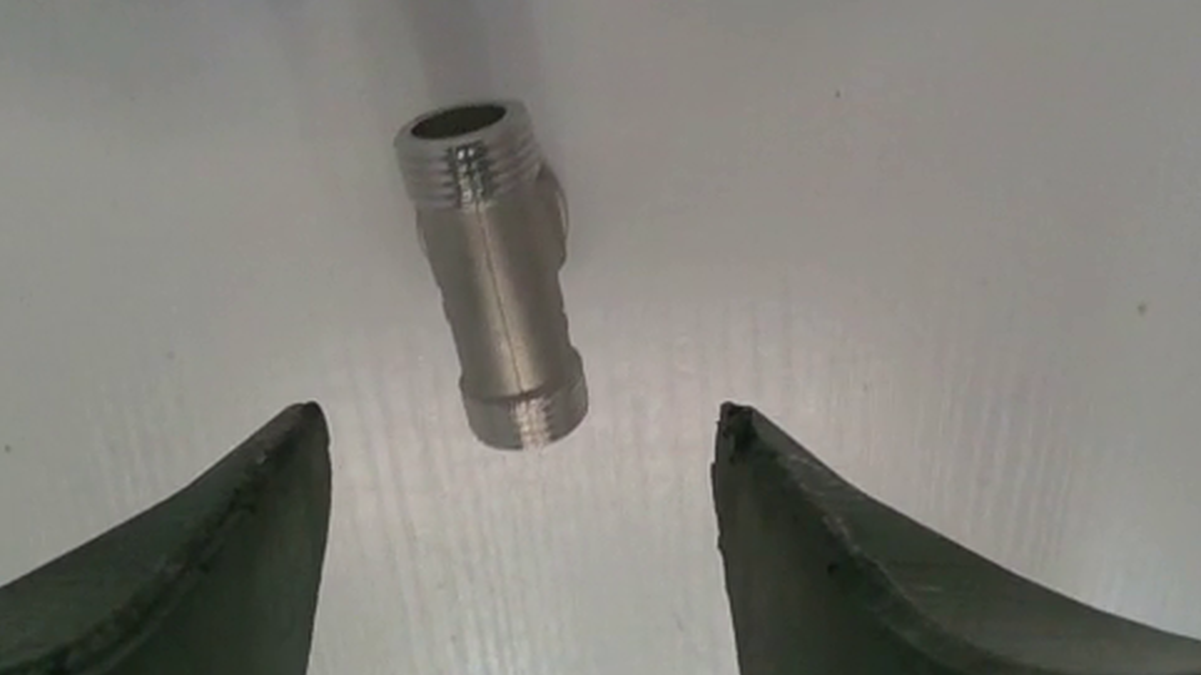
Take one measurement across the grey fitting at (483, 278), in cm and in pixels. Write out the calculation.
Physical span ≈ 1.9 cm
Opposite edges: (440, 291), (563, 257)
Span in the image = √((563 − 440)² + (291 − 257)²) = 128 px
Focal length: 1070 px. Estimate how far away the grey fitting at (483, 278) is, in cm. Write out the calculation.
Distance from the camera = focal length × physical span / span in the image = 1070 × 1.9 / 128 = 15.9 cm
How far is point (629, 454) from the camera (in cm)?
20.9
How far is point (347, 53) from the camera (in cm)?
17.1
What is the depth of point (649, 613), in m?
0.23
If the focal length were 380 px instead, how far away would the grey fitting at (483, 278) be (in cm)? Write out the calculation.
Distance from the camera = focal length × physical span / span in the image = 380 × 1.9 / 128 = 5.6 cm
